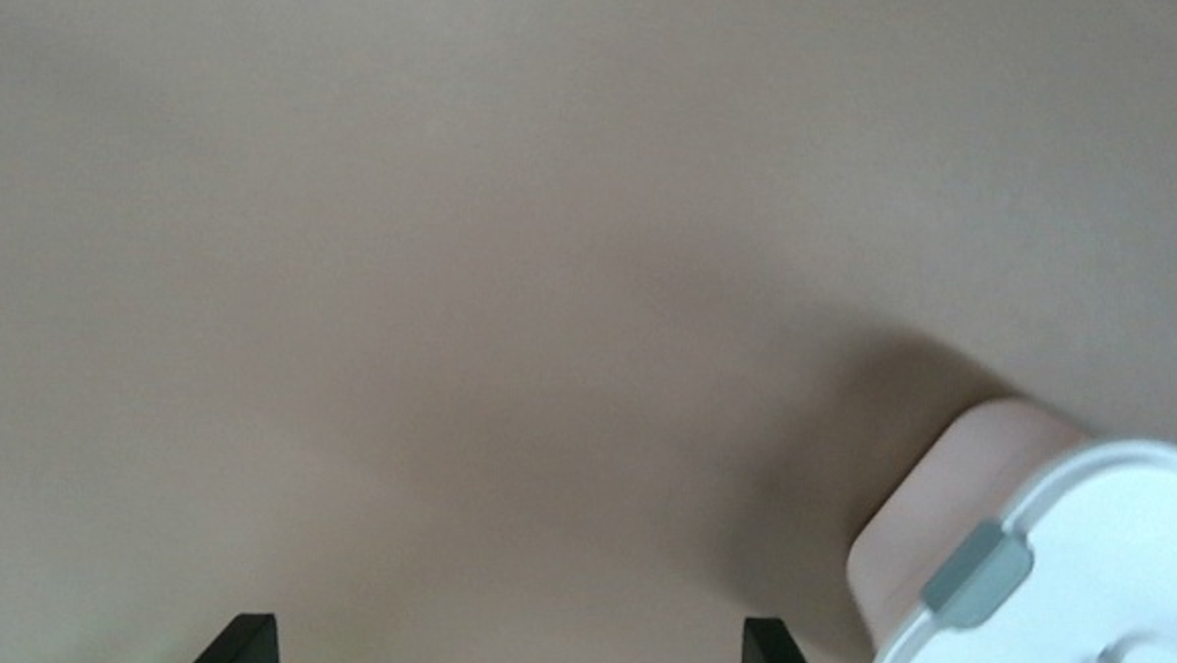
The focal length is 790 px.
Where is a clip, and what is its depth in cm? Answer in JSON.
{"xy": [972, 576], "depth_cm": 44.4}
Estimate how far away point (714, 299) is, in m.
0.556
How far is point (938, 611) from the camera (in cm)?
45.4
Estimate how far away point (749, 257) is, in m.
0.547
